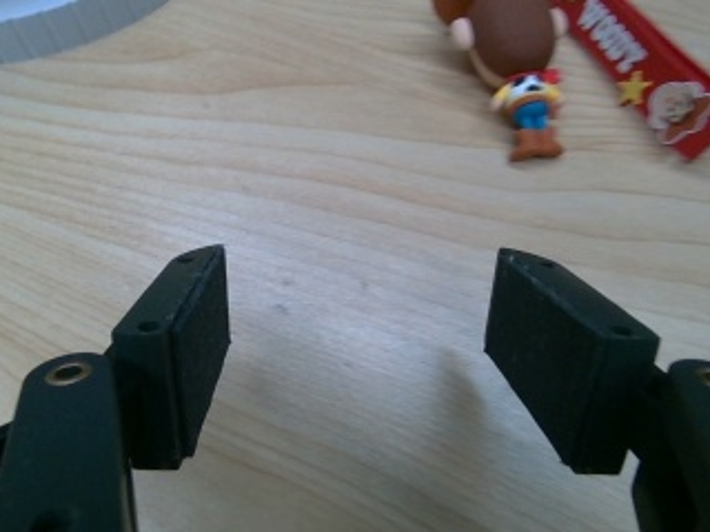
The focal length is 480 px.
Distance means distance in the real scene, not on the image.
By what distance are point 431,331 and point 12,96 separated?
160mm

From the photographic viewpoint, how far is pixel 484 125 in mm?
159

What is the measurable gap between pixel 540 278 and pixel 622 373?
0.021 meters

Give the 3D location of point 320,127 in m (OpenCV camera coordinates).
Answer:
(-0.011, -0.045, 0.155)

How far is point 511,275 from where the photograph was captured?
0.296 feet

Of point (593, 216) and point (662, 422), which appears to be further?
point (593, 216)

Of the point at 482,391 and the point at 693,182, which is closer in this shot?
the point at 482,391

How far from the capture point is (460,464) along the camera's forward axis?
10.8 cm

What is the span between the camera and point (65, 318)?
119 millimetres

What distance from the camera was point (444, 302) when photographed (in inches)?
5.01

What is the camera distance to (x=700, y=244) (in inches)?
5.53

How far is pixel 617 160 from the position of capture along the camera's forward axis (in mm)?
154

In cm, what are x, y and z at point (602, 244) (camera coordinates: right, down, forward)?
(6.8, -0.6, 13.9)

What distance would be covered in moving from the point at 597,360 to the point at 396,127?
10.7 centimetres

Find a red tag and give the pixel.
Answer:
[655,74]

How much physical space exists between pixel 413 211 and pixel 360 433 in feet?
0.209

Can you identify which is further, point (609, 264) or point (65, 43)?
point (65, 43)

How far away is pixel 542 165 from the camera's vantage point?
15.2cm
